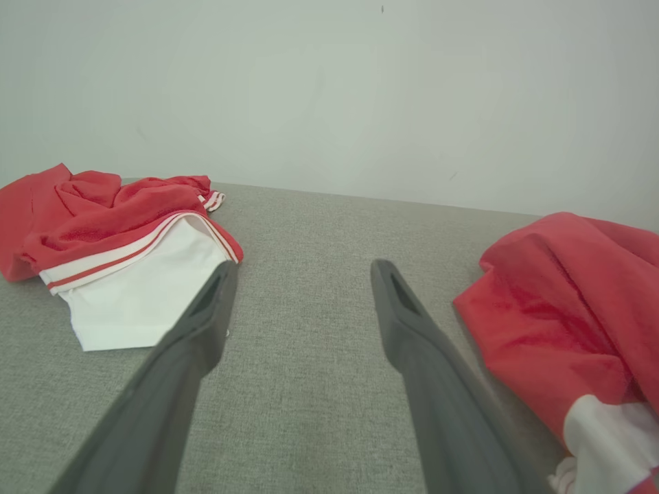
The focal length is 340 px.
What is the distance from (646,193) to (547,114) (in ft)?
0.93

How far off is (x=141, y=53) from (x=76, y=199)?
15.50 inches

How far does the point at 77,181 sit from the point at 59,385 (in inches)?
8.44

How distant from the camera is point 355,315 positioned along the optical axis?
25.3 centimetres

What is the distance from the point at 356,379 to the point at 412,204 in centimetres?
31.3

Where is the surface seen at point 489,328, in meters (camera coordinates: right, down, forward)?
(0.114, 0.059, 0.242)

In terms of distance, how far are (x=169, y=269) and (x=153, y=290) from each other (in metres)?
0.02

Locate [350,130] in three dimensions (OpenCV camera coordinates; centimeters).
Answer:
(3.8, -21.0, 60.9)

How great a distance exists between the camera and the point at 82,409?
171 millimetres

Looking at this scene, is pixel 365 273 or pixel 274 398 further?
pixel 365 273

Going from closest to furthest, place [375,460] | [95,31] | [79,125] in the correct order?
[375,460]
[95,31]
[79,125]

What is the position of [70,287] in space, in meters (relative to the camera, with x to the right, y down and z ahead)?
(-0.183, 0.029, 0.215)

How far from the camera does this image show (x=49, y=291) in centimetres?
23.7

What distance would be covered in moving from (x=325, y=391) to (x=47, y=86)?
2.371 feet

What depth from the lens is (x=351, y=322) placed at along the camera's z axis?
0.25 meters

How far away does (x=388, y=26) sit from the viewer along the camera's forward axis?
1.768 feet

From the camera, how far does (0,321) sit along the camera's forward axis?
211mm

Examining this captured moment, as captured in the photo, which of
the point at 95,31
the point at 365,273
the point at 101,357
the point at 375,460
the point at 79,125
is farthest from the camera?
the point at 79,125

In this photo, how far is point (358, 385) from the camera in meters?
0.21

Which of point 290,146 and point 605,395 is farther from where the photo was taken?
point 290,146

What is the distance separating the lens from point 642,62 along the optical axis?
0.57 meters

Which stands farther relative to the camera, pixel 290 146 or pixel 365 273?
pixel 290 146

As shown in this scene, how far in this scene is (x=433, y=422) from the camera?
65 mm
